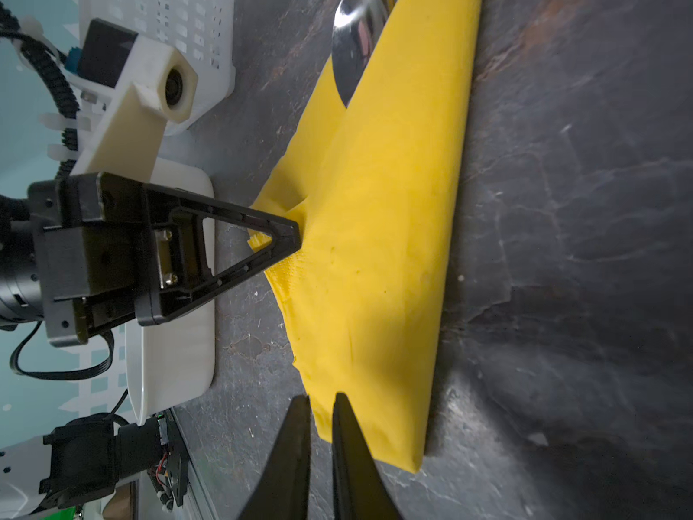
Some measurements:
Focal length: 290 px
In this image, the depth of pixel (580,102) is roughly 8.1 centimeters.
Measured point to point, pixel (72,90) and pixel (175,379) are 21.5 centimeters apart.
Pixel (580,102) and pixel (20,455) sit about 53.5 centimeters from each other.
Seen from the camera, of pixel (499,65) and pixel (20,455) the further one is pixel (20,455).
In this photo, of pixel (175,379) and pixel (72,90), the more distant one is pixel (175,379).
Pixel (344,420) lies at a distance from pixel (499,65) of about 11.1 centimeters.
